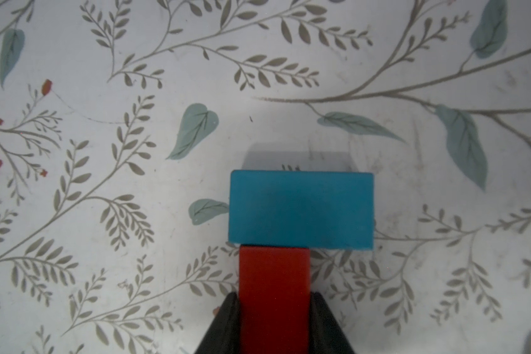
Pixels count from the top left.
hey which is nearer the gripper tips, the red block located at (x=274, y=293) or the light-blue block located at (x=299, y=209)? the red block
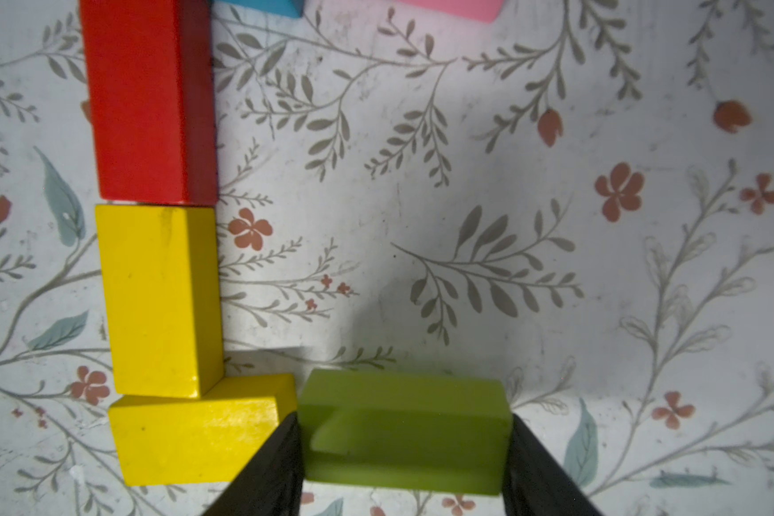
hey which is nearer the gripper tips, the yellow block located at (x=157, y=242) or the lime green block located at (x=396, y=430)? the lime green block
